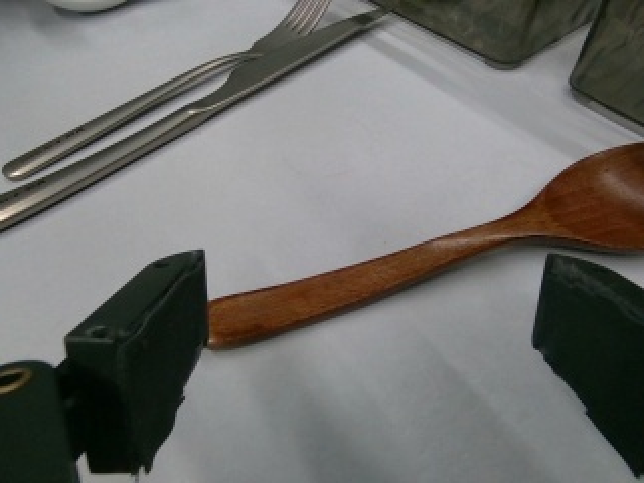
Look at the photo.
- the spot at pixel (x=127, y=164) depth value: 191 millimeters
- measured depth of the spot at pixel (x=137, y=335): 64 millimeters
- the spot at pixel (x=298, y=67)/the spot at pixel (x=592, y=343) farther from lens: the spot at pixel (x=298, y=67)
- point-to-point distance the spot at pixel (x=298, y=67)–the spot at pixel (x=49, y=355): 169 millimeters
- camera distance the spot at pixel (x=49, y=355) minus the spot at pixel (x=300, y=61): -82 millimeters
